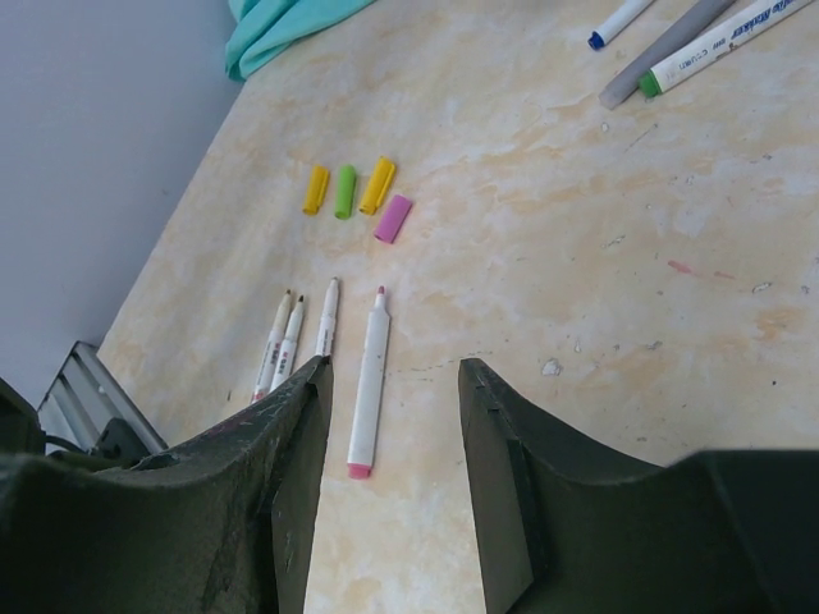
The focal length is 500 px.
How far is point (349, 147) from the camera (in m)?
0.399
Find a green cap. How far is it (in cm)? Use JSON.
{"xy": [346, 191], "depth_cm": 36.4}
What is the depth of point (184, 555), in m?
0.054
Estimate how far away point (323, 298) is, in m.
0.345
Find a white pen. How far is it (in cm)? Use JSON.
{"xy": [277, 333], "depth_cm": 34.9}
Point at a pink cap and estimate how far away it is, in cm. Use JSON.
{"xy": [393, 218], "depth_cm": 32.0}
